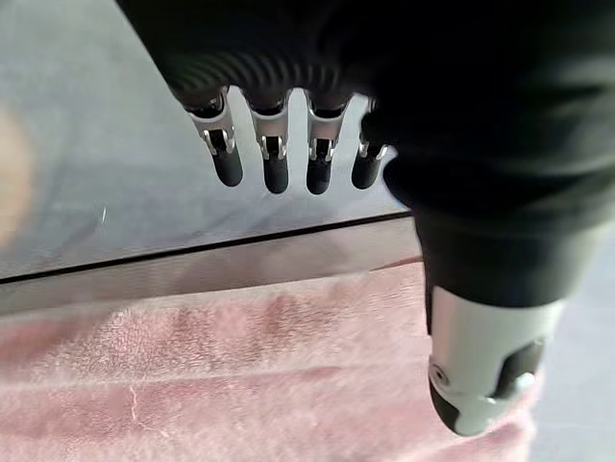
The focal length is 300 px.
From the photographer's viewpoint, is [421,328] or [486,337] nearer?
[486,337]

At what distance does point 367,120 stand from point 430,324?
0.219ft

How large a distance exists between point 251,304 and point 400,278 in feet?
0.343

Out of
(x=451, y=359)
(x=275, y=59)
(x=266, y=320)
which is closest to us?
(x=275, y=59)

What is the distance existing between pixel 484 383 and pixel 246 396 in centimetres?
16.6

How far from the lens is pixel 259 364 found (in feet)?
0.671

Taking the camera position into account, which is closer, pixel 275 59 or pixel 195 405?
pixel 275 59

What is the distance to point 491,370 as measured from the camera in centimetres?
8.7

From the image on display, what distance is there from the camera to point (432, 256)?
0.076m

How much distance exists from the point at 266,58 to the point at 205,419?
0.224 metres

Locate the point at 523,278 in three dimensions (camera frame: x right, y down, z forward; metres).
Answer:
(0.046, 0.007, 0.065)

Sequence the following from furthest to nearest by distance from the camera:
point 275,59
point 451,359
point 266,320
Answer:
point 266,320 → point 451,359 → point 275,59

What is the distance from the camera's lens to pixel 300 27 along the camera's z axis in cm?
5.7

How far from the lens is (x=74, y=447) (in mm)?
206

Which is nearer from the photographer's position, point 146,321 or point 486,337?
point 486,337

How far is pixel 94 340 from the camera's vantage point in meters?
0.202

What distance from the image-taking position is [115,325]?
204 mm

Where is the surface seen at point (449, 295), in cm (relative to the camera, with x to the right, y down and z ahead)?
(3.6, 1.2, 8.0)

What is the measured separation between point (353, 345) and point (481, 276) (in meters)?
0.153

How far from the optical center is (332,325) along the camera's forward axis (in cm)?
20.2

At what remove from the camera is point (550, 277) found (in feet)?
0.214

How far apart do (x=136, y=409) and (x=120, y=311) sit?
69 millimetres

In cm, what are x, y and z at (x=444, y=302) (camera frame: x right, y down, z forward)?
(3.6, 1.5, 8.3)
